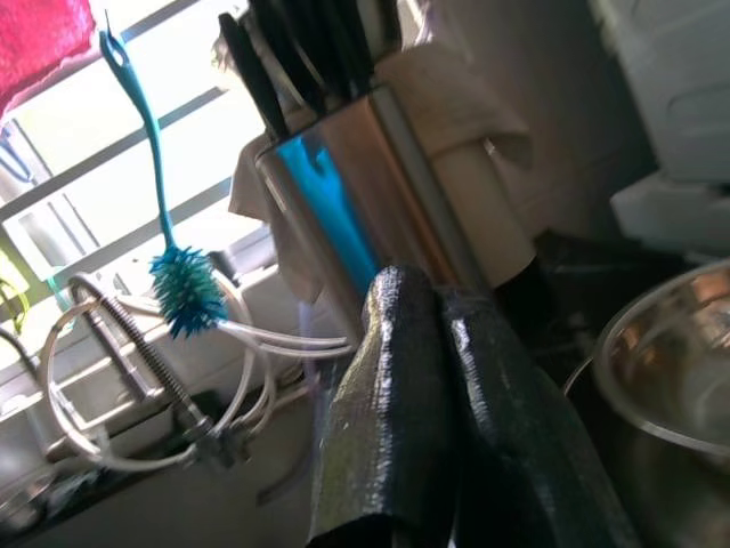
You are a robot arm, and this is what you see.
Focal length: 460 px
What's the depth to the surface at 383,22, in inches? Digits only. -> 12.9
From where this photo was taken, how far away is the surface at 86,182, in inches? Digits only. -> 24.0
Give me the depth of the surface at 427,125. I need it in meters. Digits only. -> 0.341
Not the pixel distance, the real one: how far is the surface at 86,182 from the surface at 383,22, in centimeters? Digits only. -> 48.7
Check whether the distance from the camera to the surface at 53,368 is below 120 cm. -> Yes
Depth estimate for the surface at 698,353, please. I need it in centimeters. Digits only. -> 21.7
